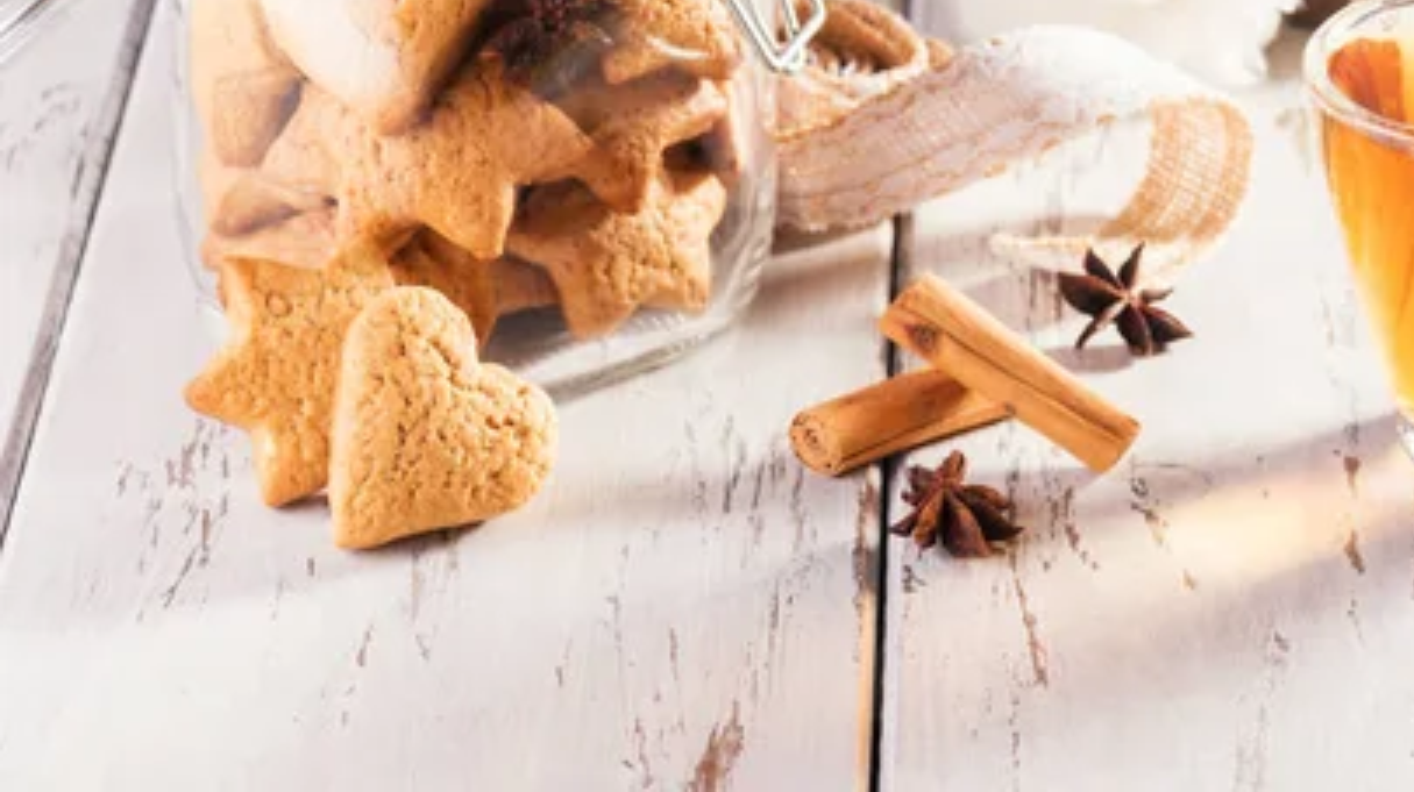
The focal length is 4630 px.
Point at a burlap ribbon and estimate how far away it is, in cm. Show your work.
Position in the image: (996, 123)
Opposite edges: (780, 106), (1248, 162)
Size in the image = sqrt((1248 - 780)^2 + (162 - 106)^2) = 471 px
Real size: about 9.6 cm
Distance from the camera = focal length * real size / size in the image = 4630 * 9.6 / 471 = 94.4 cm
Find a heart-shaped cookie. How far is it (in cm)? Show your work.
Position in the image: (427, 427)
Opposite edges: (417, 291), (438, 528)
Size in the image = sqrt((438 - 417)^2 + (528 - 291)^2) = 238 px
Real size: about 4.3 cm
Distance from the camera = focal length * real size / size in the image = 4630 * 4.3 / 238 = 83.7 cm
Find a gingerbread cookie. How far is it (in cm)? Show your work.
Position in the image: (431, 162)
Opposite edges: (267, 172), (588, 148)
Size in the image = sqrt((588 - 267)^2 + (172 - 148)^2) = 322 px
Real size: about 5.9 cm
Distance from the camera = focal length * real size / size in the image = 4630 * 5.9 / 322 = 84.8 cm
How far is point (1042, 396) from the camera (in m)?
0.865
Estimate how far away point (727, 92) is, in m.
0.880
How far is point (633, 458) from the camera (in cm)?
87.0
